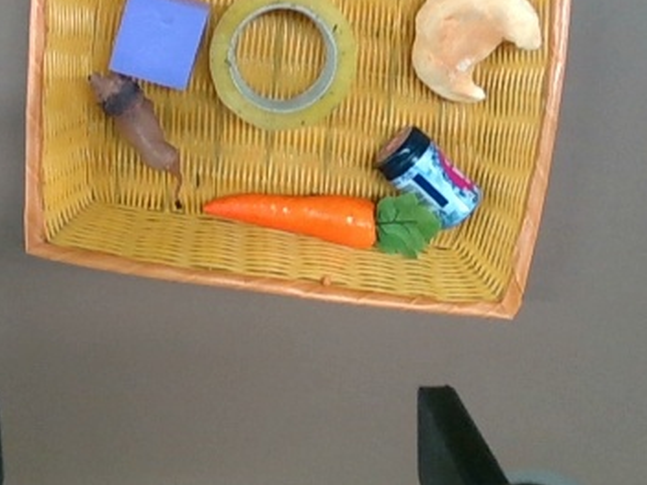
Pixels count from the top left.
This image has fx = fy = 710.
1. right or left: where does the yellow basket located at (103, 212) have to go to get to the tape?
right
2. To put the tape at the yellow basket located at (103, 212), which way in the frame must it move? Answer with up or down.
down
